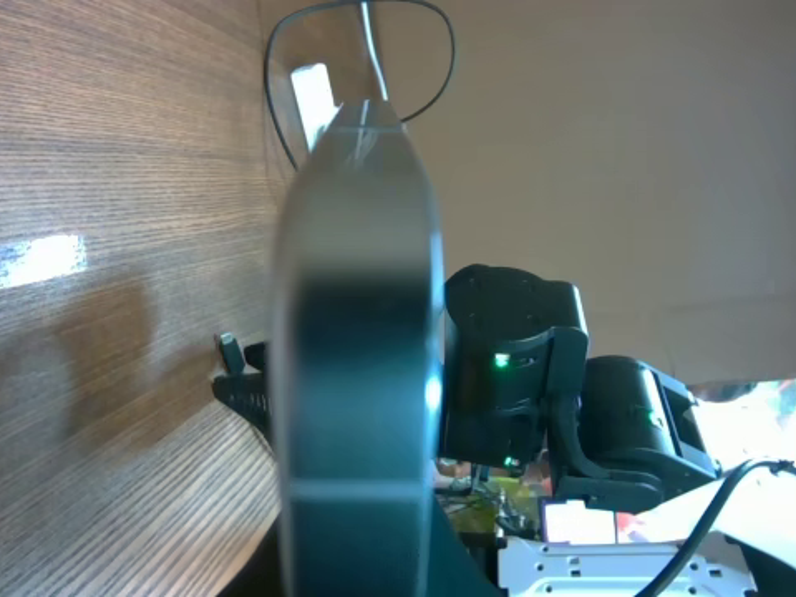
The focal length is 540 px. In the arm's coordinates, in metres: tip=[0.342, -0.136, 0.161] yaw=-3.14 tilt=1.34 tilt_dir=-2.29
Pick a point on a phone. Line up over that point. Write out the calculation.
Phone: at (355, 332)
Spot straight below the gripper: left of the picture
Error right in the picture ≈ -0.050 m (measured parallel to the ground, though from here the point appears right of the landing spot)
Error up in the picture ≈ 0.013 m
Picture right, in the arm's axes = (cos(yaw), sin(yaw)) = (cos(-3.14), sin(-3.14)) = (-1.000, -0.002)
Picture up, in the arm's axes = (-sin(yaw), cos(yaw)) = (0.002, -1.000)
Move = error right * picture right + error up * picture up = -0.050 * (-1.000, -0.002) + 0.013 * (0.002, -1.000) = (0.050, -0.013) m
Goal = tip + move = (0.342, -0.136) + (0.050, -0.013) = (0.392, -0.149) m
Distance to move = sqrt(0.050^2 + (-0.013)^2) = 0.052 m
Lined up to begin with (within 0.02 m)? 0.052 >= 0.02, so no
